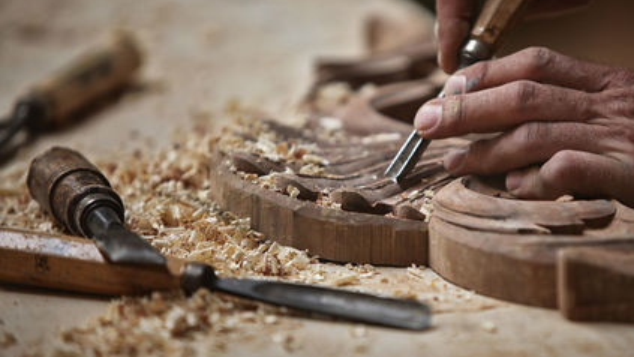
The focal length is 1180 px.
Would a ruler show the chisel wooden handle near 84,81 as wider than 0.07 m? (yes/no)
No

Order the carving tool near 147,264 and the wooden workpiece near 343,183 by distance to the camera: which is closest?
carving tool

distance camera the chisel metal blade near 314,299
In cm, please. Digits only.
55.7

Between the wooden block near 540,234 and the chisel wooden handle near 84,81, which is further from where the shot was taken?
chisel wooden handle

